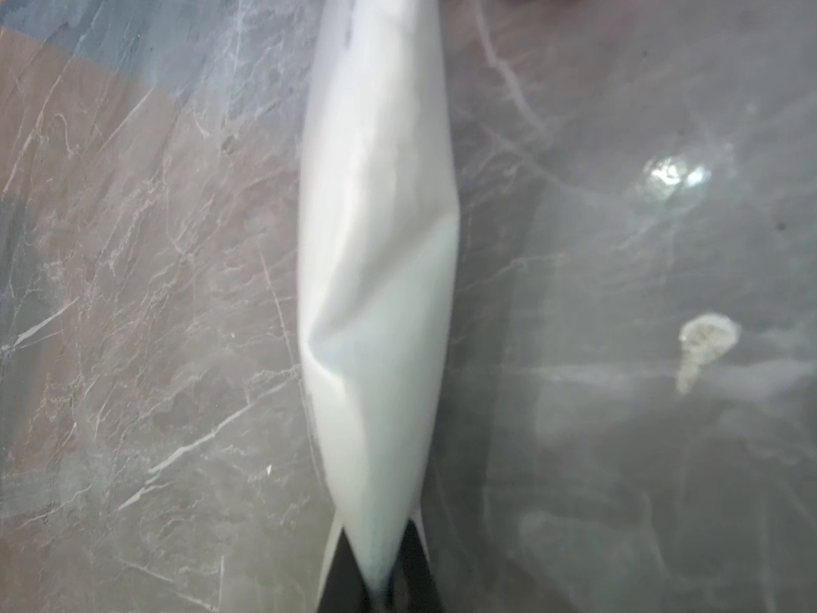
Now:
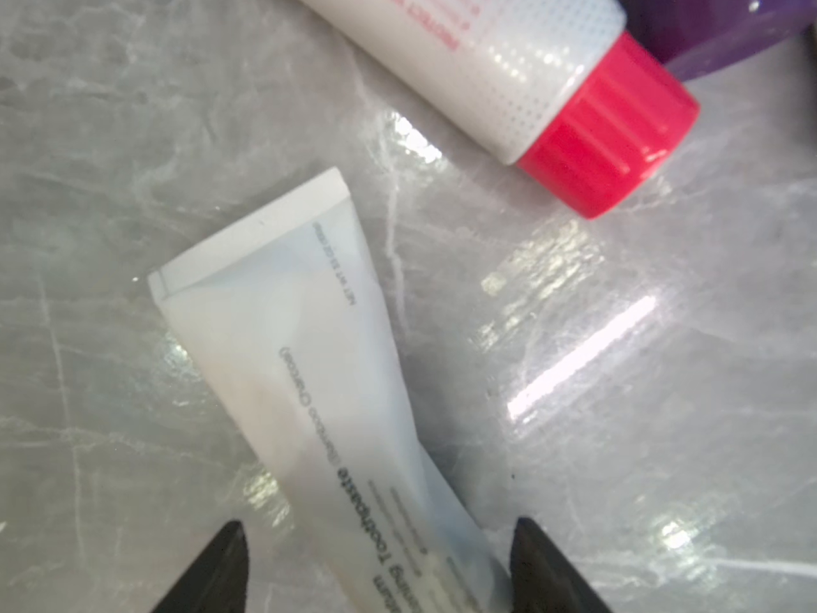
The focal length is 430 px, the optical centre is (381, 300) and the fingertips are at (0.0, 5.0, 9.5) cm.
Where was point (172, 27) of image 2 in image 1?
[297, 32]
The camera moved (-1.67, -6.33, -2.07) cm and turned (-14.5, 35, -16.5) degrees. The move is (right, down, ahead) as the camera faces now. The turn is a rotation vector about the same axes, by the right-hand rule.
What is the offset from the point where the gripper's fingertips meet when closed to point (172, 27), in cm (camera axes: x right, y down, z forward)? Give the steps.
Same point in image 1: (297, 32)
Lens distortion: small
With the camera's turn undone = (297, 32) rotated by (14.5, -35, 16.5) degrees = (37, -388)
Disparity in y = -388 − 27 = -415 px
Pixels from centre = -388 − 300 = -688 px
Depth = (focal length × move down − pixels from centre × move ahead) / disparity = (430 × (-6.33) − (-688) × (-2.07)) / (-415) = (-2721.9 − 1424.16) / (-415) = -4146.06 / (-415) = 10.0 cm
Right of the camera ≈ -4.9 cm
Down from the camera ≈ -5.9 cm
From the fingertips = (right, down, depth) − fingertips = (-4.9, -5.9, 10.0) − (0.0, 5.0, 9.5) = (-4.9, -10.9, 0.5) cm
Between the fingers? no
